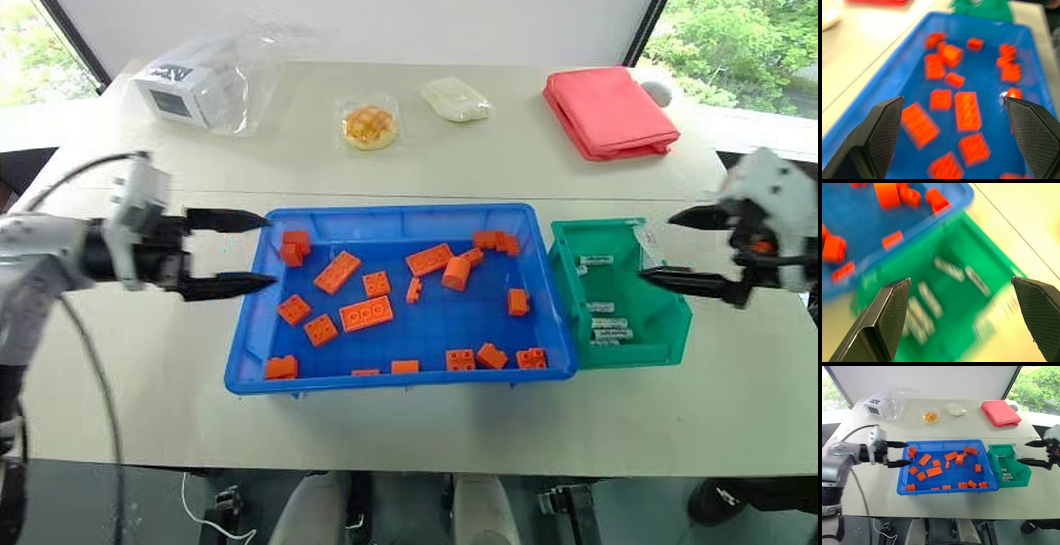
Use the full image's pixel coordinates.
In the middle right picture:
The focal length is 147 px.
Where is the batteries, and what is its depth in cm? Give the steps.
Location: (929, 299)
Opposite edges: (919, 282), (941, 316)
Size in the image = √((941 − 919)² + (316 − 282)²) = 40 px
Actual size ≈ 5.4 cm
Distance from the camera = focal length × actual size / size in the image = 147 × 5.4 / 40 = 19.8 cm
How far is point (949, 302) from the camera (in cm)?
20.5
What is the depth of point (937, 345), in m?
0.181
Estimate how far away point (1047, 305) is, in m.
0.066
